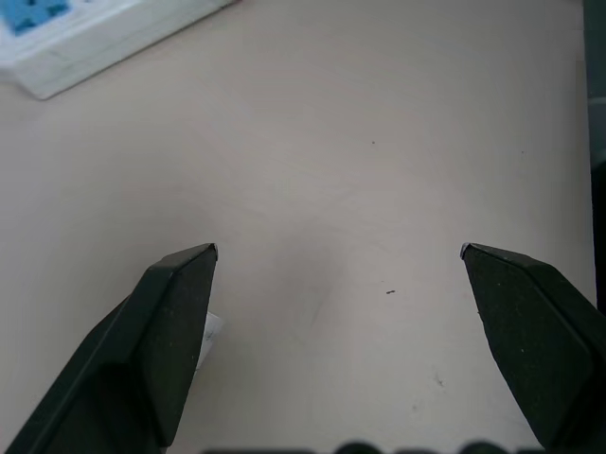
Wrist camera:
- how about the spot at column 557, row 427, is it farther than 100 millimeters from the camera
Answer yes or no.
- No.
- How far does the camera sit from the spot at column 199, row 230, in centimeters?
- 19.7 centimeters.
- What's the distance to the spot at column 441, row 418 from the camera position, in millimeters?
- 167 millimeters.
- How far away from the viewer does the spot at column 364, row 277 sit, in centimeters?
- 19.0 centimeters.
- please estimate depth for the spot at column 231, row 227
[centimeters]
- 19.8 centimeters.
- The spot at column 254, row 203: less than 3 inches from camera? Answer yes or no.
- No.
